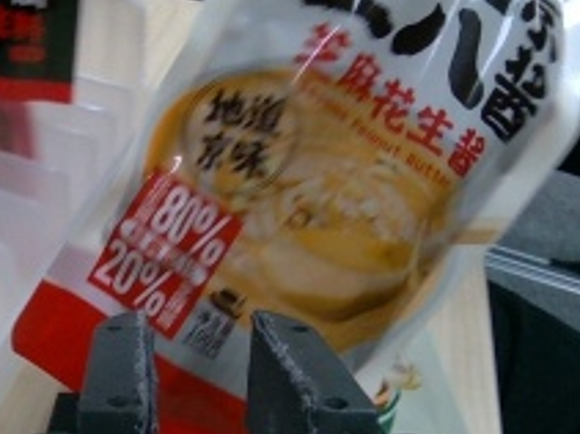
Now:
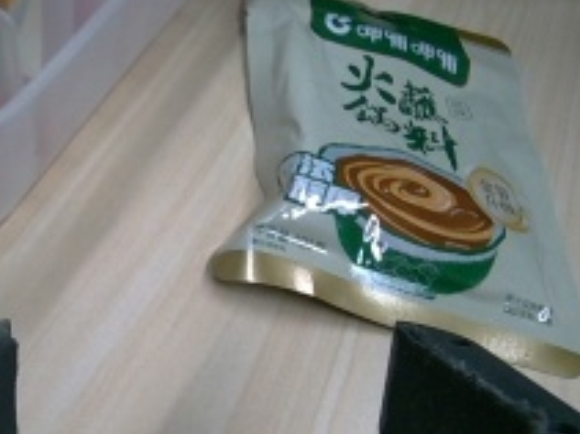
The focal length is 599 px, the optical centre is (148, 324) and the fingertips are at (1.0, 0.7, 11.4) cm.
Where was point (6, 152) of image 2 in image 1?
out of view
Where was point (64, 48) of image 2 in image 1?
[0, 334]
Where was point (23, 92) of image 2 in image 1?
out of view
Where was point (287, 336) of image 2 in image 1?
out of view
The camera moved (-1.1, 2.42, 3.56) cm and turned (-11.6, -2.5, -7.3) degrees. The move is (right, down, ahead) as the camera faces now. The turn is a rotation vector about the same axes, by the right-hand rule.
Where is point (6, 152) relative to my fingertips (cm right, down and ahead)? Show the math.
Same point in image 1: out of view, so can't triangulate
Depth by eye ≈ 15.3 cm
Right of the camera = (x - centre x) × depth / focal length = (6 - 148) × 15.3 / 599 = -3.6 cm
Down from the camera = (y - centre y) × depth / focal length = (152 - 324) × 15.3 / 599 = -4.4 cm
Offset = (right, down, depth) - fingertips = (-3.6, -4.4, 15.3) - (1.0, 0.7, 11.4) = (-4.6, -5.1, 3.9) cm
Between the fingers? no
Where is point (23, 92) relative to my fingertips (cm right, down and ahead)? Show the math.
Same point in image 1: out of view, so can't triangulate
Depth by eye ≈ 14.5 cm
Right of the camera = (x - centre x) × depth / focal length = (23 - 148) × 14.5 / 599 = -3.0 cm
Down from the camera = (y - centre y) × depth / focal length = (92 - 324) × 14.5 / 599 = -5.6 cm
Offset = (right, down, depth) - fingertips = (-3.0, -5.6, 14.5) - (1.0, 0.7, 11.4) = (-4.0, -6.3, 3.1) cm
Between the fingers? no
